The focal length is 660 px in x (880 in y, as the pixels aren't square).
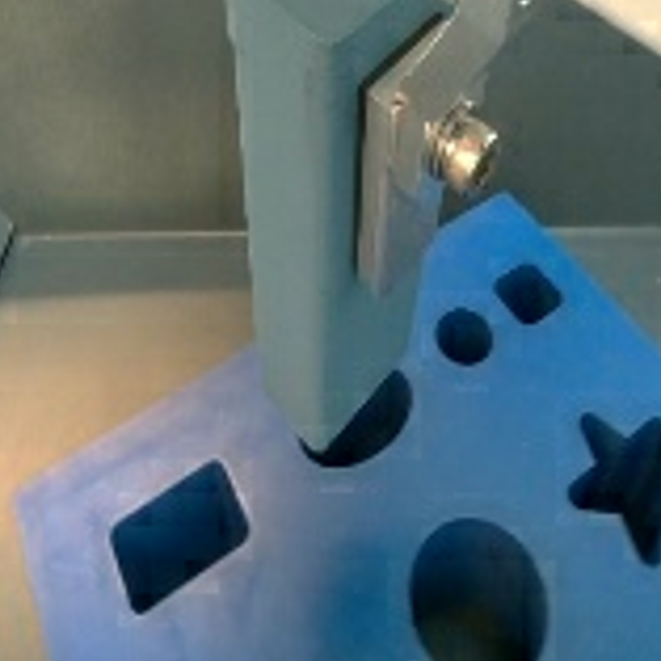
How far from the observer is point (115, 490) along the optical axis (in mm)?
231

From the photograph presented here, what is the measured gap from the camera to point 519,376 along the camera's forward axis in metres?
0.25

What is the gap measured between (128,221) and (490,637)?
0.25m

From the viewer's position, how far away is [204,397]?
0.25 meters

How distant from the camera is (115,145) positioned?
355 mm

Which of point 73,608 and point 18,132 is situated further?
point 18,132

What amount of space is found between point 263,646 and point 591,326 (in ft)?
0.51

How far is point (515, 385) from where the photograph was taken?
0.25 m

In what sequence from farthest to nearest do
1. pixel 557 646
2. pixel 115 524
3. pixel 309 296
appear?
pixel 115 524 → pixel 557 646 → pixel 309 296

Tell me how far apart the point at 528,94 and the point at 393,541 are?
7.71 inches

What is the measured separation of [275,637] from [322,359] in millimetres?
80

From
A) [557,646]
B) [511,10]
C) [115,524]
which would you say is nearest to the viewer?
[511,10]

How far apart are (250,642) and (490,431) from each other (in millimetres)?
100

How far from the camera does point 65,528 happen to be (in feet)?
0.74

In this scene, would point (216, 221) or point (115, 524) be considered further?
point (216, 221)

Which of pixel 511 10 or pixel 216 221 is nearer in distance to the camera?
pixel 511 10

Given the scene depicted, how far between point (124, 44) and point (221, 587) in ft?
0.73

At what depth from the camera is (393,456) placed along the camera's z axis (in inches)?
9.22

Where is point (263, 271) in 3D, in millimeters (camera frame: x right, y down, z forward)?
(-16, -11, 159)

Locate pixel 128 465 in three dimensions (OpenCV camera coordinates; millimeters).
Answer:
(-74, 37, 236)

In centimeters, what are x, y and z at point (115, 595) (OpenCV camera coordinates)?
(-7.0, 6.5, 21.1)

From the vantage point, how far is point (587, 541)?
0.21 meters

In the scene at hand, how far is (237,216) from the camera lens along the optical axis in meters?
0.37
